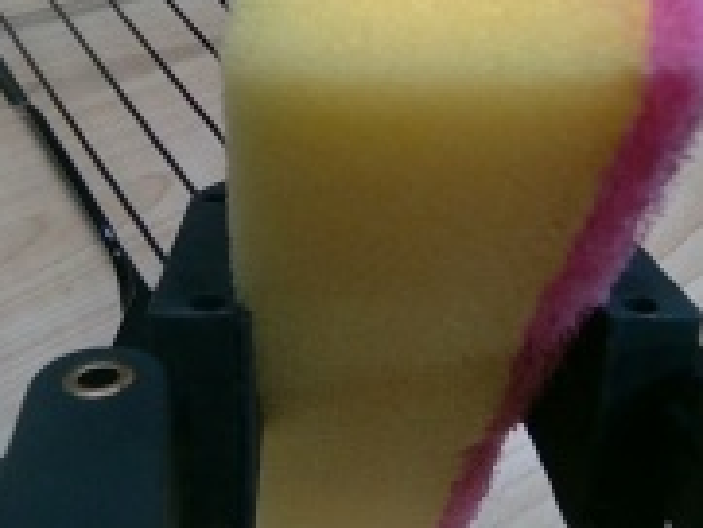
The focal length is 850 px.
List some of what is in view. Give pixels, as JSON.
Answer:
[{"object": "sponge", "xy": [440, 122]}, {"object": "wire rack", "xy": [64, 25]}]

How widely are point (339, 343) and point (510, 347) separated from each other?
0.015m

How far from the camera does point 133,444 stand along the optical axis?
63 millimetres

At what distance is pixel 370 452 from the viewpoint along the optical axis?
8.8 centimetres

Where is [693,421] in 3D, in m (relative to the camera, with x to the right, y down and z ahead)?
(0.030, 0.014, 0.077)

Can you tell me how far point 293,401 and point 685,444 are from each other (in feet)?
0.117

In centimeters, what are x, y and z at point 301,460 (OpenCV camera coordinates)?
(-0.5, 2.0, 9.0)

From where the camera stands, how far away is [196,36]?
32.6 centimetres

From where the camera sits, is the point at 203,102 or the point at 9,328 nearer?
the point at 9,328

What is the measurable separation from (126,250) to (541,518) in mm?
137

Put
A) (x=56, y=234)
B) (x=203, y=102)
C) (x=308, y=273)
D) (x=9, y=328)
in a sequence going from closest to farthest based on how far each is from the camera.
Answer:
(x=308, y=273), (x=9, y=328), (x=56, y=234), (x=203, y=102)

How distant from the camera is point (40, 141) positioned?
27.6 centimetres

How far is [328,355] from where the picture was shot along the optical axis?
75 millimetres

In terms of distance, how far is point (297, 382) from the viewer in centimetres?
7.9

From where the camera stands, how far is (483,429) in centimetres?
8.4

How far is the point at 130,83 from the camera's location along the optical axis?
303mm

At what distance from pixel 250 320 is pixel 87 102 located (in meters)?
0.243

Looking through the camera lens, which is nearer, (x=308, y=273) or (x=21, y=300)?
(x=308, y=273)
